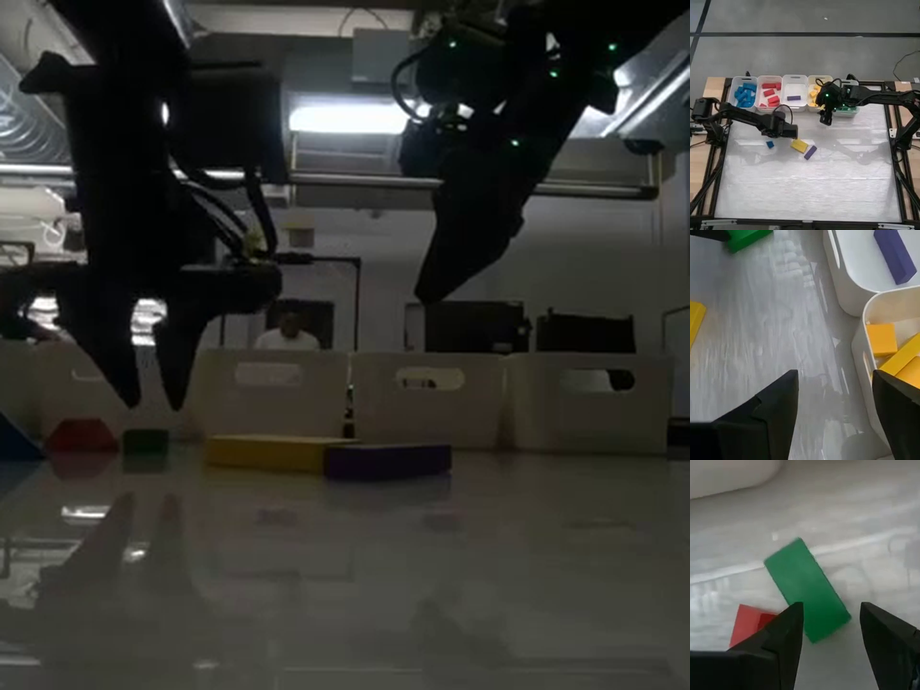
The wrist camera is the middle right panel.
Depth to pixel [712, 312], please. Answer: 244 mm.
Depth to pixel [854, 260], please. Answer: 254 mm.
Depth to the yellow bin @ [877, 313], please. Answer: 196 mm.
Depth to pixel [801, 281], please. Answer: 252 mm.
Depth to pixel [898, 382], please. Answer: 86 mm.
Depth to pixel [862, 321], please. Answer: 159 mm.
